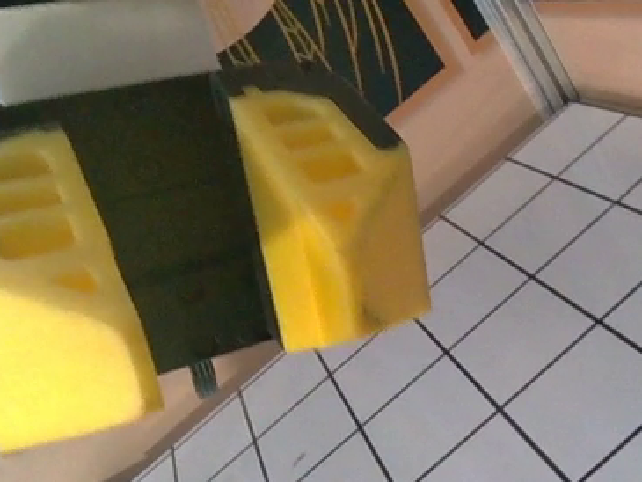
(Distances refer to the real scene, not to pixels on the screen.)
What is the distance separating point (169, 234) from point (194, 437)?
25.71 inches

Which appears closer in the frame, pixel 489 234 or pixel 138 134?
pixel 138 134

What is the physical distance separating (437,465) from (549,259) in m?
0.21

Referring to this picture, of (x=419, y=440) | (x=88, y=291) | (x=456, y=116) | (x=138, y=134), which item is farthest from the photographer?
(x=456, y=116)

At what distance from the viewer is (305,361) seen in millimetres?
739

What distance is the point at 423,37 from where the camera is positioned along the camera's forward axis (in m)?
0.79

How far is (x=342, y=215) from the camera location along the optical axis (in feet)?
0.37

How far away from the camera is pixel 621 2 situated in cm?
62.1

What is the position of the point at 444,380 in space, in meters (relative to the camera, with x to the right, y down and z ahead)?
(0.104, 0.118, 0.571)

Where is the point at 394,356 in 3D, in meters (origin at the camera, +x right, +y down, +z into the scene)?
(0.070, 0.108, 0.642)

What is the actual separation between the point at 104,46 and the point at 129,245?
45 mm

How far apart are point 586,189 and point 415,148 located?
23.6 centimetres

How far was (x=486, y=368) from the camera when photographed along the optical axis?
1.795 feet

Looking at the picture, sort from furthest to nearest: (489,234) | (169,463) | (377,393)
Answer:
1. (169,463)
2. (489,234)
3. (377,393)

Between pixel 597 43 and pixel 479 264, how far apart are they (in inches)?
10.29

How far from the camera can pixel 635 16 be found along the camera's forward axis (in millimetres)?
616

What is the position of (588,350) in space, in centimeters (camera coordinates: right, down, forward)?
(19.7, 8.0, 49.0)

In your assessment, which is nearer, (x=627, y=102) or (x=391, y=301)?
(x=391, y=301)

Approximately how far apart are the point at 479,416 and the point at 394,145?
42.7 cm

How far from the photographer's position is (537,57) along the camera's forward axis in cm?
79.9

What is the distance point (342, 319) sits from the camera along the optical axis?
0.11 meters

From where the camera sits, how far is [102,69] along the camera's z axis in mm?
170

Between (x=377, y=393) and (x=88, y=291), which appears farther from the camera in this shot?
(x=377, y=393)
